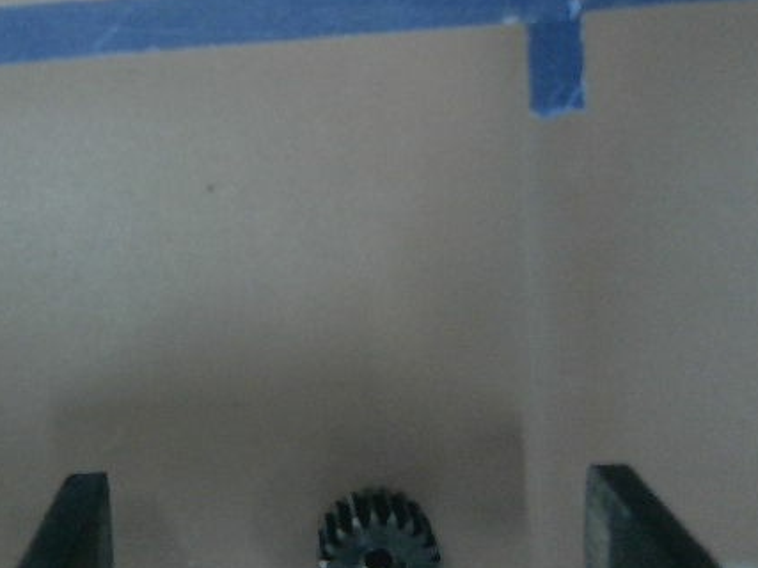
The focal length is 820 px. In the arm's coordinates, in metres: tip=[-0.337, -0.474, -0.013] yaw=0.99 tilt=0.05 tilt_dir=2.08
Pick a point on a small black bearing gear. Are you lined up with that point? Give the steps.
Small black bearing gear: at (377, 558)
Spot straight below the gripper: (342, 491)
Error right in the picture: about 0.005 m
Error up in the picture: about -0.008 m
Picture right, in the arm's axes = (cos(yaw), sin(yaw)) = (cos(0.99), sin(0.99)) = (0.549, 0.836)
Picture up, in the arm's axes = (-sin(yaw), cos(yaw)) = (-0.836, 0.549)
Move = error right * picture right + error up * picture up = 0.005 * (0.549, 0.836) + (-0.008) * (-0.836, 0.549) = (0.009, 0.000) m
New position = tip + move = (-0.337, -0.474) + (0.009, 0.000) = (-0.328, -0.474) m
Length of the move = sqrt(0.009^2 + 0.000^2) = 0.009 m
Lined up (within 0.02 m)? 0.009 < 0.02, so yes
